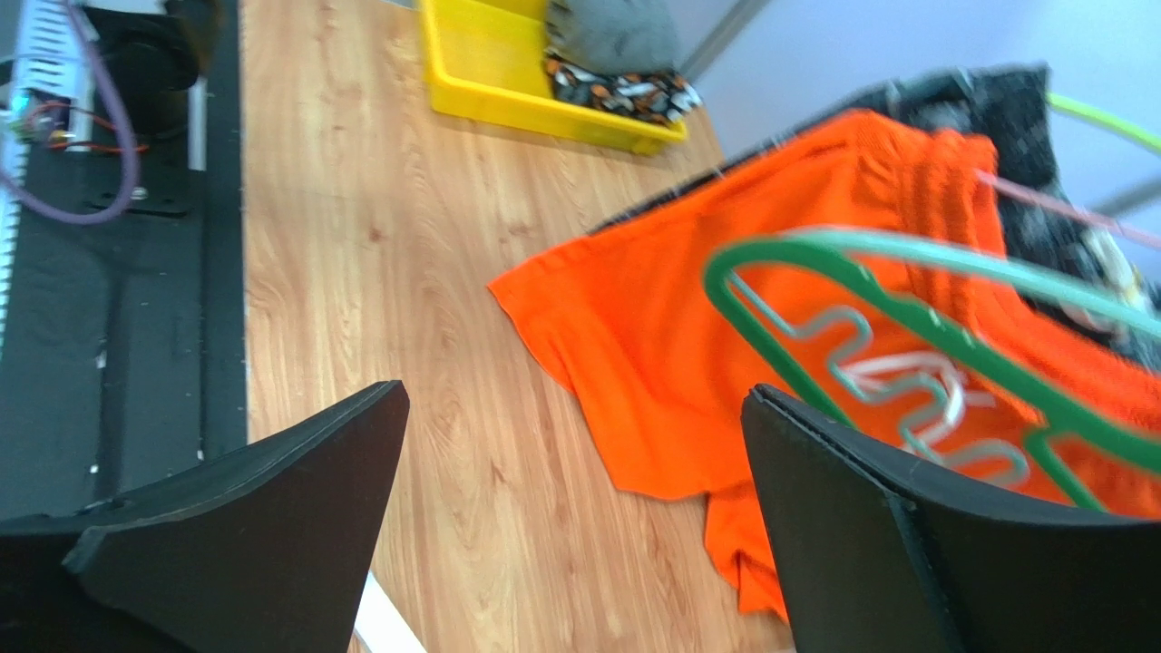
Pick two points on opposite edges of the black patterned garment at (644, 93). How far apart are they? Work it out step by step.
Physical span ≈ 21.7 cm
Endpoints: (549, 77), (700, 103)
Span in the image = √((700 − 549)² + (103 − 77)²) = 153 px
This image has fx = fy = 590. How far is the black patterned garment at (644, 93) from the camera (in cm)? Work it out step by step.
Depth = focal length × physical span ÷ span in the image = 590 × 21.7 ÷ 153 = 83.7 cm
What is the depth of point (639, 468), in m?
0.613
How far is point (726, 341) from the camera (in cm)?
55.9
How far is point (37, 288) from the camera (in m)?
0.420
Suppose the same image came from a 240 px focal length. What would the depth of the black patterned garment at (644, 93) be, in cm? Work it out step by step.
Depth = focal length × physical span ÷ span in the image = 240 × 21.7 ÷ 153 = 34.0 cm
